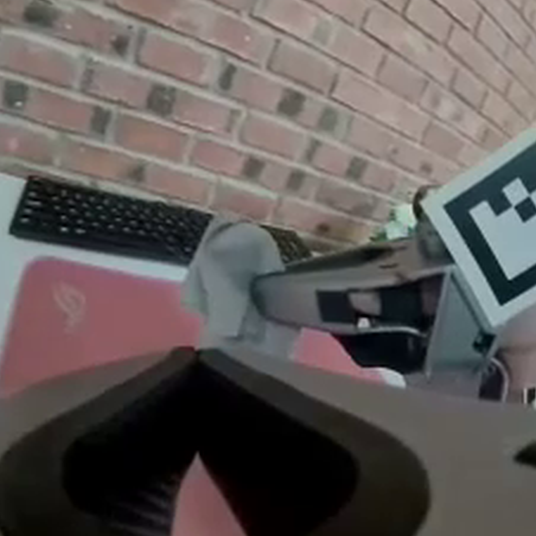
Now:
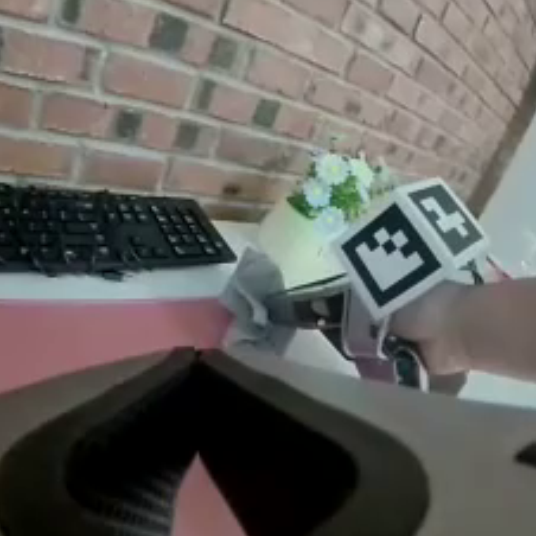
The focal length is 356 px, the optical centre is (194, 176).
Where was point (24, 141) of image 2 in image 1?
[178, 172]
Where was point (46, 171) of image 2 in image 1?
[189, 197]
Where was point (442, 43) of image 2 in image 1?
[505, 115]
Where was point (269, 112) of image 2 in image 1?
[359, 168]
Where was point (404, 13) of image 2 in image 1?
[472, 90]
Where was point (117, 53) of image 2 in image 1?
[253, 115]
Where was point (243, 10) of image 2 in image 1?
[346, 88]
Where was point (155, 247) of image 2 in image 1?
hidden
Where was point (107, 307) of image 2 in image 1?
hidden
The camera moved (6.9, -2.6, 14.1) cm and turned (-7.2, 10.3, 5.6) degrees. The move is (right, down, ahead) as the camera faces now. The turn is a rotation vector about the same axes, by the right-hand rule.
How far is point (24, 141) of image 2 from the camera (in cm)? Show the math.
Match in image 1: (178, 172)
Lens distortion: too large to triangulate
Estimated depth ~ 38.7 cm
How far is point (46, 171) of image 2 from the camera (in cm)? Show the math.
Match in image 1: (189, 197)
Lens distortion: too large to triangulate
Estimated depth ~ 41.5 cm
